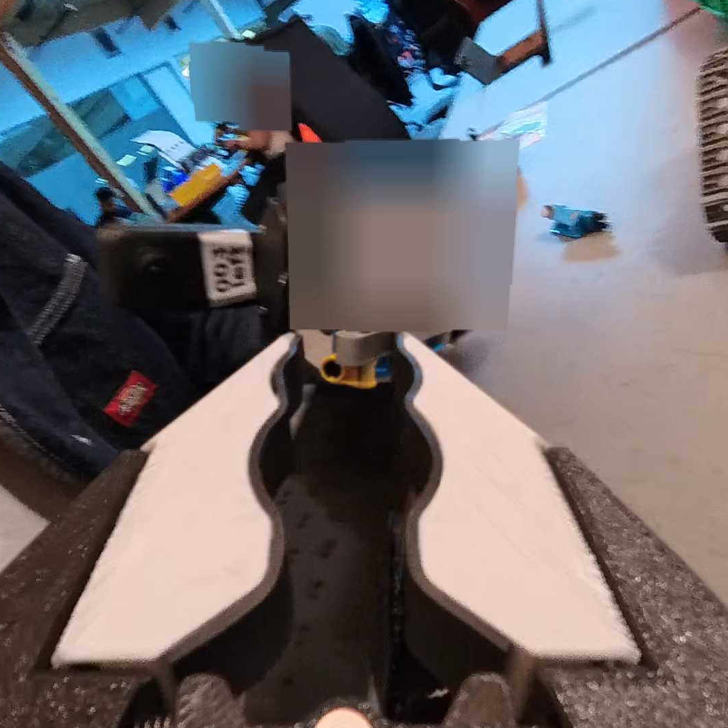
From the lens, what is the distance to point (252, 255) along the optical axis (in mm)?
308

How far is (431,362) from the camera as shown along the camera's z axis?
120 millimetres

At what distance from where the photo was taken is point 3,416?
0.309m

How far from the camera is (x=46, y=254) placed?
388 millimetres

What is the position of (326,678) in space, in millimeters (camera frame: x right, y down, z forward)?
(-15, 123, 205)

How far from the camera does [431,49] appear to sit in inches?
122.84

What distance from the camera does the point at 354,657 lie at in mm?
211

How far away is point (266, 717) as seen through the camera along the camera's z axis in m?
0.202

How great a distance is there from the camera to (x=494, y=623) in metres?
0.065

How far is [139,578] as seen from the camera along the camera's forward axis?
0.070 m
